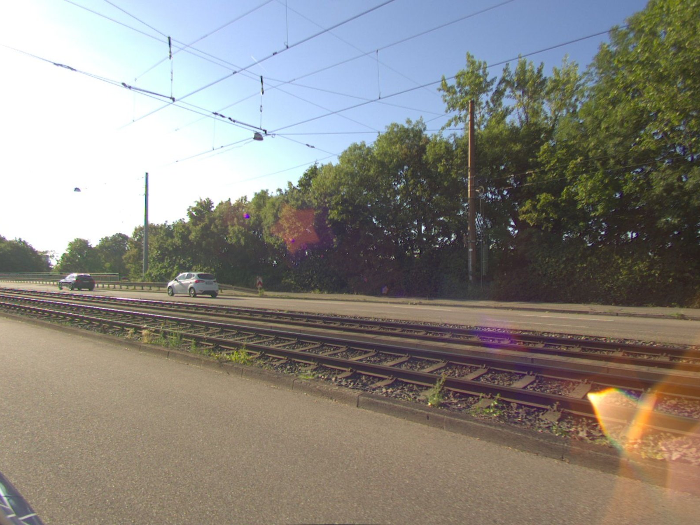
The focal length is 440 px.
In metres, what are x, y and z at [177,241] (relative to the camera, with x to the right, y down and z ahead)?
(-16.66, -2.00, 41.63)

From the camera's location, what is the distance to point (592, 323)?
14027 millimetres

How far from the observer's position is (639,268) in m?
20.9

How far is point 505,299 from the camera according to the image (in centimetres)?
2444

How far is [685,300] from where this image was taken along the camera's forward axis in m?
19.9

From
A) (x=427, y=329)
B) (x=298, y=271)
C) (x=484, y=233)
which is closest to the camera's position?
(x=427, y=329)

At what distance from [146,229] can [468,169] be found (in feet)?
115

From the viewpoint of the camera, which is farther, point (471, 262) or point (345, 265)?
point (345, 265)

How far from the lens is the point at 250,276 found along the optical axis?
37516mm

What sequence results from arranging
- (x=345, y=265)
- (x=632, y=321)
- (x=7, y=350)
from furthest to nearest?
(x=345, y=265)
(x=632, y=321)
(x=7, y=350)

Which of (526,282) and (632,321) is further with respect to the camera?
(526,282)

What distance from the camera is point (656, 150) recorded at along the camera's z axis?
21530 millimetres

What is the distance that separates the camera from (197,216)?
4376 cm

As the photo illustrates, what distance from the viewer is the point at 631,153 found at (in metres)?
21.5

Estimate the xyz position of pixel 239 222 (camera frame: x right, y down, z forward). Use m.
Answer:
(-9.84, -3.44, 38.59)

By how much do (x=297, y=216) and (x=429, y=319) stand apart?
20.2m

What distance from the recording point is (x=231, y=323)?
37.3 feet

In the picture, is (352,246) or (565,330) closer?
(565,330)

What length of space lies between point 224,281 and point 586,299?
66.2 ft

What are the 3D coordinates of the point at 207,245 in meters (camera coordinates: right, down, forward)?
(-13.02, -1.52, 39.51)

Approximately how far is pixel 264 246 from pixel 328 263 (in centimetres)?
921

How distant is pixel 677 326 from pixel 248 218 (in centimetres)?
3232

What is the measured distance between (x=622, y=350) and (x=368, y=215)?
22884 mm
